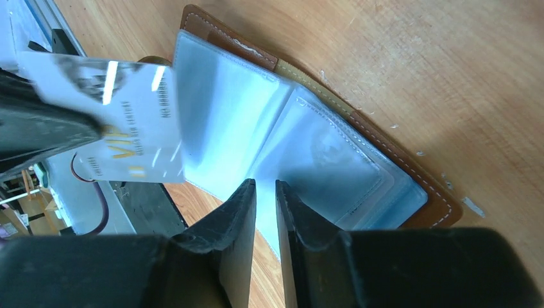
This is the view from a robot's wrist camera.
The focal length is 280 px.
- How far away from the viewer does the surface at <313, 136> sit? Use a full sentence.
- Seen from the camera, the surface at <313, 136> lies at a depth of 0.127 m.
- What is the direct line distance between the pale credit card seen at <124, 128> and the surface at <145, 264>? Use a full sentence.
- A string stretched from the pale credit card seen at <124, 128> to the surface at <145, 264> would measure 0.113 m.
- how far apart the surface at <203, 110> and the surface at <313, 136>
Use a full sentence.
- The distance from the surface at <203, 110> to the surface at <313, 136> is 0.066 m.
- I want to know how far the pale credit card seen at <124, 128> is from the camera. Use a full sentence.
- In this image, the depth of the pale credit card seen at <124, 128> is roughly 0.129 m.
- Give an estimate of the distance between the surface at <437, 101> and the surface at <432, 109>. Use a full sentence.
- The segment joining the surface at <437, 101> and the surface at <432, 109> has a length of 0.003 m.
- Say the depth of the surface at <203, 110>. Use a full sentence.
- From the viewpoint of this photo, the surface at <203, 110> is 0.155 m away.
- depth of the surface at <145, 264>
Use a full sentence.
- As far as I can tell, the surface at <145, 264> is 0.032 m from the camera.
